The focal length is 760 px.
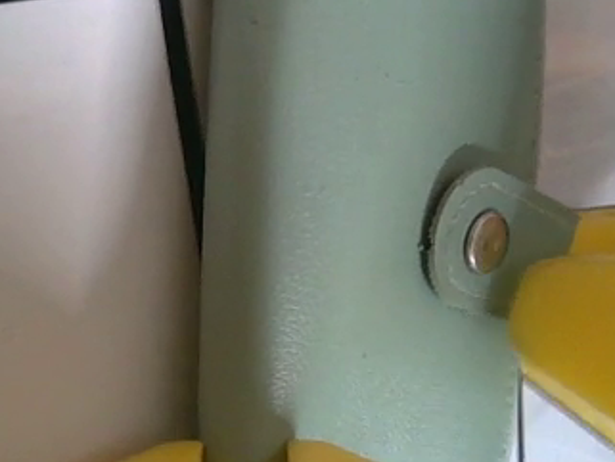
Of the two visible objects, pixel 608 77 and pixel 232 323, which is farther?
pixel 608 77

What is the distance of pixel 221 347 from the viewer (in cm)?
8.9

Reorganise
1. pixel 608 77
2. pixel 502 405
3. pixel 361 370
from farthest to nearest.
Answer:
pixel 608 77 → pixel 502 405 → pixel 361 370

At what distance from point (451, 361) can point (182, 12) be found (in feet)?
0.22

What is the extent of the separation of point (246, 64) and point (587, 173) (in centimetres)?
16.6

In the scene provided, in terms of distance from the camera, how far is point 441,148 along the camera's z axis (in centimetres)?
11.1

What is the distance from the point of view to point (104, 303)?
0.09m

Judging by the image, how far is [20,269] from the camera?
77 millimetres

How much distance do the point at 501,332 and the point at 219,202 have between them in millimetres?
66

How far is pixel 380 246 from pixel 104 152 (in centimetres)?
3.8

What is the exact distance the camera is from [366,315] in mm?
101

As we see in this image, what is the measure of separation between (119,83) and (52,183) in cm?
1.4

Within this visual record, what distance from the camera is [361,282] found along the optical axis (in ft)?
0.33

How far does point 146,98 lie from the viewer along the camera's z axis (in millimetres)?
89

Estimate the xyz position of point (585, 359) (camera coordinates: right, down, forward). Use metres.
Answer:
(0.039, 0.018, 0.112)

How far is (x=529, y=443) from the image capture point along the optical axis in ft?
0.68

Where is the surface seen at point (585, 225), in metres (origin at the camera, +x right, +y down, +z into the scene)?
(0.055, -0.001, 0.157)

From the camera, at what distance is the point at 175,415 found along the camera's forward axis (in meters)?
0.10

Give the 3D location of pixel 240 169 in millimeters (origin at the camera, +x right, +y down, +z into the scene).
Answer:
(-8, -7, 87)

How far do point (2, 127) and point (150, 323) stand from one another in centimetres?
3.1

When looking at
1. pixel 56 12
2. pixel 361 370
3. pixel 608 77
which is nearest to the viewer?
pixel 56 12

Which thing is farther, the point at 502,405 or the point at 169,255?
the point at 502,405
